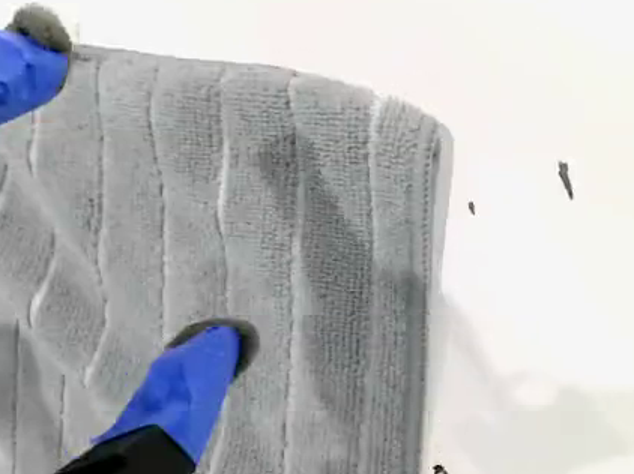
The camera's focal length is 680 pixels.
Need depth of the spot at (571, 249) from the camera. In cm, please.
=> The camera is 16.8 cm from the spot at (571, 249).
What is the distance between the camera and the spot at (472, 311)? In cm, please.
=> 18.1 cm.
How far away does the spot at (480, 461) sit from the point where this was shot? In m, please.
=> The spot at (480, 461) sits about 0.185 m away.
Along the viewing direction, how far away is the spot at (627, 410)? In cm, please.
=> Maybe 16.9 cm.
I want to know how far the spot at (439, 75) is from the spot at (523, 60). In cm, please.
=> Around 1.9 cm, point to point.
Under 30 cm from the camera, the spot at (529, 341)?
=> yes
